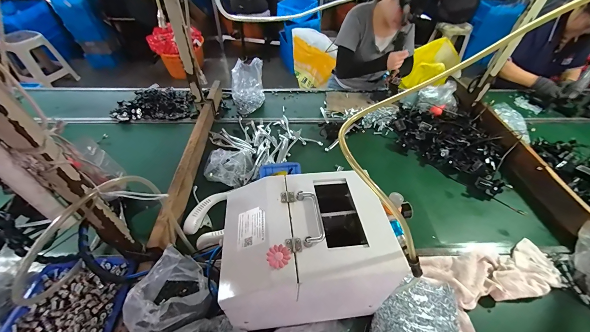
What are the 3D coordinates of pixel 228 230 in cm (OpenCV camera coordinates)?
(-13.2, 12.7, 49.2)

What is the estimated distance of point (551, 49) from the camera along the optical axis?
4.024 feet

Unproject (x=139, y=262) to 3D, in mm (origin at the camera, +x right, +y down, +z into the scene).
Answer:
(-363, 225, 582)

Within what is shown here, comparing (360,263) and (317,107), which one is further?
(317,107)

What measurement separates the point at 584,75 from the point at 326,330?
1.445m

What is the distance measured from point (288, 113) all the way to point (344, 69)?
397mm

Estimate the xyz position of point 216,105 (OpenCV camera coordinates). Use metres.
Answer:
(-0.355, -0.275, 1.124)

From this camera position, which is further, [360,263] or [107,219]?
[107,219]

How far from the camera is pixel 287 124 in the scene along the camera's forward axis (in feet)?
3.464

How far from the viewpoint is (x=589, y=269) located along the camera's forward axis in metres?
0.636

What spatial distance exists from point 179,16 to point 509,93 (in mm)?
1574

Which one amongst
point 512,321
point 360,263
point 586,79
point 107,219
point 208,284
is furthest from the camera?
point 586,79

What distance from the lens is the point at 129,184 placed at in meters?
0.515

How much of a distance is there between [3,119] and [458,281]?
0.908 m

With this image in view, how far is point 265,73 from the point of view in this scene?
213.1cm

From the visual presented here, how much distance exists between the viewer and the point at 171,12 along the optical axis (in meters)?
0.789

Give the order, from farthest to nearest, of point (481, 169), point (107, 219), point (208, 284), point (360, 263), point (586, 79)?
point (586, 79) → point (481, 169) → point (208, 284) → point (107, 219) → point (360, 263)

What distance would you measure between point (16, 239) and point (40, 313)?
0.165 meters

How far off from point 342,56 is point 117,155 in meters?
1.129

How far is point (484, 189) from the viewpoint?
85.3 centimetres

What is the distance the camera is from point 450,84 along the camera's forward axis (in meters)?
1.237

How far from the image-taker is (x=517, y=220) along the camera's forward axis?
2.568 ft

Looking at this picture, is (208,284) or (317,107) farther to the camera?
(317,107)
